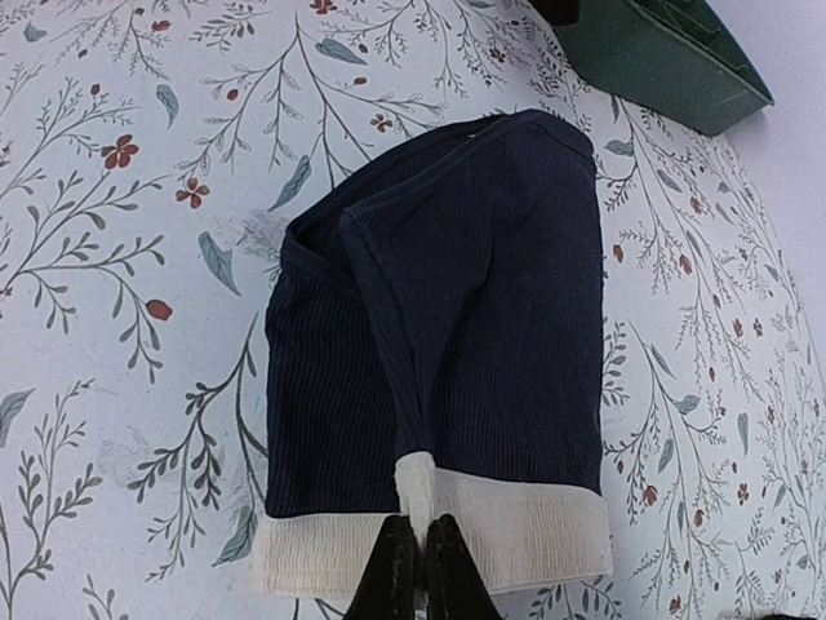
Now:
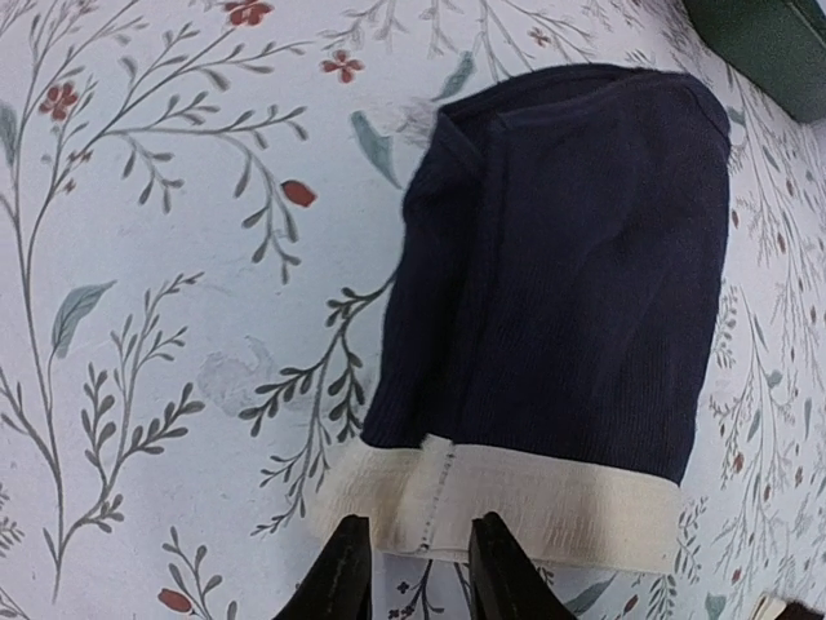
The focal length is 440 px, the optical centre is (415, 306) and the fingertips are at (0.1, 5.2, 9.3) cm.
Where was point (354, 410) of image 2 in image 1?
[213, 480]
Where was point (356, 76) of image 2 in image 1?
[203, 201]
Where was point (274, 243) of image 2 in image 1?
[142, 352]
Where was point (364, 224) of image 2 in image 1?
[211, 329]
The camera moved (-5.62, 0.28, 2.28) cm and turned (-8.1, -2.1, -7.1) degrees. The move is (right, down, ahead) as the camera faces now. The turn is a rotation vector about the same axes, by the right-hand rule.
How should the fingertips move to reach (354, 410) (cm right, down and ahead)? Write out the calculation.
Match in image 1: (213, 480)
Lens distortion: too large to triangulate
Estimated depth ~ 12.7 cm
Right of the camera = (x - centre x) * depth / focal length = (354 - 415) * 12.7 / 440 = -1.8 cm
Down from the camera = (y - centre y) * depth / focal length = (410 - 306) * 12.7 / 440 = 3.0 cm
From the fingertips = (right, down, depth) - fingertips = (-1.8, 3.0, 12.7) - (0.1, 5.2, 9.3) = (-1.9, -2.2, 3.4) cm
Between the fingers? no
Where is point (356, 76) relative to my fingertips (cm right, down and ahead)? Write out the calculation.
Match in image 1: (203, 201)
Lens distortion: too large to triangulate
Estimated depth ~ 14.3 cm
Right of the camera ~ -2.1 cm
Down from the camera ~ -8.3 cm
From the fingertips = (right, down, depth) - fingertips = (-2.1, -8.3, 14.3) - (0.1, 5.2, 9.3) = (-2.2, -13.5, 5.0) cm
Between the fingers? no
